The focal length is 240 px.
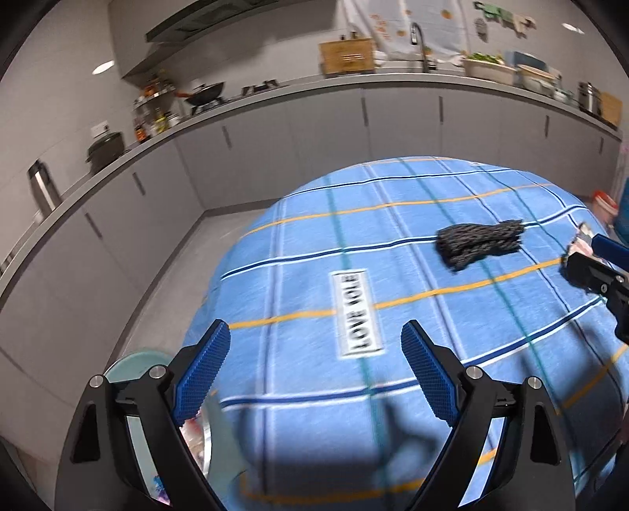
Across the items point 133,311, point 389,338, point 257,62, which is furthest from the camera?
point 257,62

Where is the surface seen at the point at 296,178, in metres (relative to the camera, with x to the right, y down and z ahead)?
(-0.115, -0.502, 1.468)

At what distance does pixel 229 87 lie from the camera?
151.0 cm

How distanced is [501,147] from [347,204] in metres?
1.43

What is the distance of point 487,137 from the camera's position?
1035 mm

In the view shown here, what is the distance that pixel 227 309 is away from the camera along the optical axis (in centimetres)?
24.2

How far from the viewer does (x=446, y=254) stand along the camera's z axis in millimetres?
235

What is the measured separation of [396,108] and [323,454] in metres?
1.40

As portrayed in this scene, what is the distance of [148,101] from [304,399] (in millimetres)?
2358

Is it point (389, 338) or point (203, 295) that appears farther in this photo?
point (203, 295)

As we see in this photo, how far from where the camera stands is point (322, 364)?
17.9cm

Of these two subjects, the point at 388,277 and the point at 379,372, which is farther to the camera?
the point at 388,277

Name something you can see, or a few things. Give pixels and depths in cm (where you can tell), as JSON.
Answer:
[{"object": "pale green bin", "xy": [135, 363], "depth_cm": 24.0}, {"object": "grey kitchen counter", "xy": [277, 93], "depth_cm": 108.9}, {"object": "wrapper", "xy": [579, 247]}]

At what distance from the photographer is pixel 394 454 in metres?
0.12

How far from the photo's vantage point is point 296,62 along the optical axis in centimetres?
135.5

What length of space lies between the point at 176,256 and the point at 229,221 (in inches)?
18.03

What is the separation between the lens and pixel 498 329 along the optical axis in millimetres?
168

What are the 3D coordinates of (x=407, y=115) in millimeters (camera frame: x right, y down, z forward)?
(499, -776, 1083)
